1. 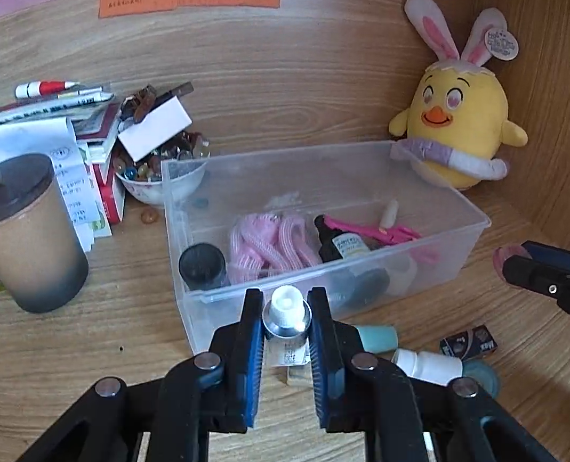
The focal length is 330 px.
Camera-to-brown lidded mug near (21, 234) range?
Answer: roughly 0.178 m
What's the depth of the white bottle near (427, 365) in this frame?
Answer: roughly 0.193 m
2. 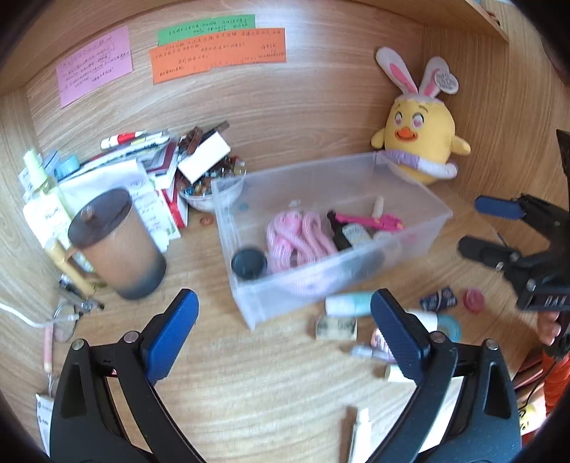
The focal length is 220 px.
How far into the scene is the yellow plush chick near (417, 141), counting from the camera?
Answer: roughly 0.301 m
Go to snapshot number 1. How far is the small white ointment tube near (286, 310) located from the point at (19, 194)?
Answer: roughly 0.202 m
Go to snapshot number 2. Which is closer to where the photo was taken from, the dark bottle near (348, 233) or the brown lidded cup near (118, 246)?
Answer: the brown lidded cup
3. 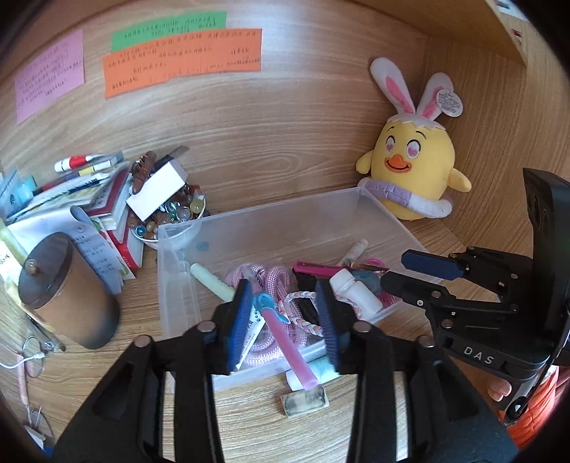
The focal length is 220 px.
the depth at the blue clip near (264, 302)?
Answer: roughly 0.171 m
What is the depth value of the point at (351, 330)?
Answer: roughly 0.076 m
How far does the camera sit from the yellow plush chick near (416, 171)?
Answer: roughly 0.268 m
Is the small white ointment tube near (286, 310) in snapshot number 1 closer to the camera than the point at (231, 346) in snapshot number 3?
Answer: no
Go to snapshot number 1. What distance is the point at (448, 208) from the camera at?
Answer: roughly 0.290 m
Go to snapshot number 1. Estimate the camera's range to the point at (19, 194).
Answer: roughly 0.170 m
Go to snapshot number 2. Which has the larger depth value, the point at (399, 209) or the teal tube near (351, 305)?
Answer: the point at (399, 209)
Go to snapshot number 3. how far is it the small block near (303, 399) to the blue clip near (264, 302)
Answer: roughly 0.097 m
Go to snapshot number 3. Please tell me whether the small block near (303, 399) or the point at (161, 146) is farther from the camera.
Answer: the point at (161, 146)
